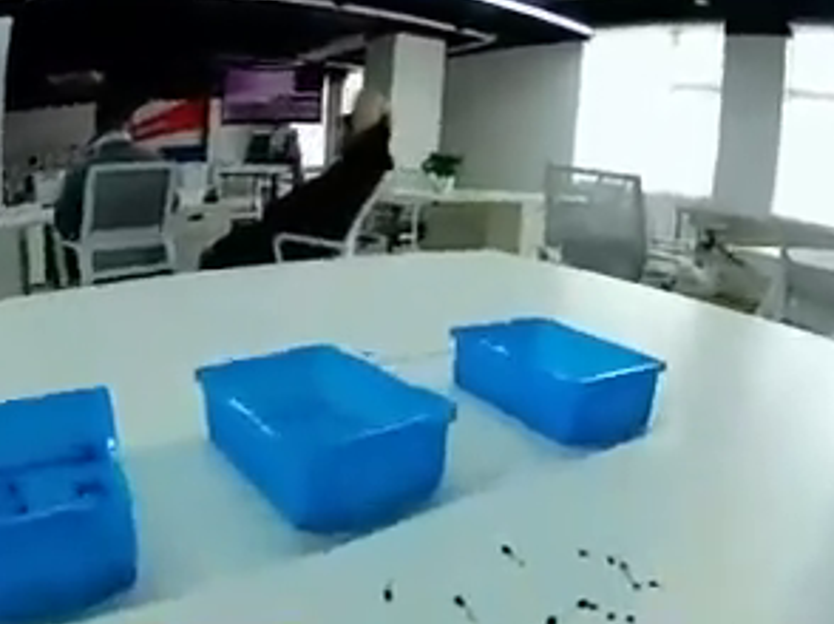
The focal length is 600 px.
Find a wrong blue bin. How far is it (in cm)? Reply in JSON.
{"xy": [580, 387], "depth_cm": 43.3}
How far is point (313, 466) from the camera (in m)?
0.31
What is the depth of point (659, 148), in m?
4.51
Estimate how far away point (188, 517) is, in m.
0.33
